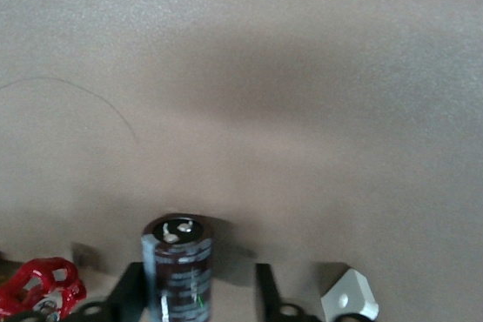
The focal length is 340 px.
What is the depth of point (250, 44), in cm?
12.8
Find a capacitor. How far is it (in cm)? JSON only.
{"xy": [176, 239], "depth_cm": 13.5}
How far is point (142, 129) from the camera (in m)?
0.14
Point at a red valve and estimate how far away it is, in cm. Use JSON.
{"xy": [46, 286], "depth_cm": 14.0}
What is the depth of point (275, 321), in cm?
11.0
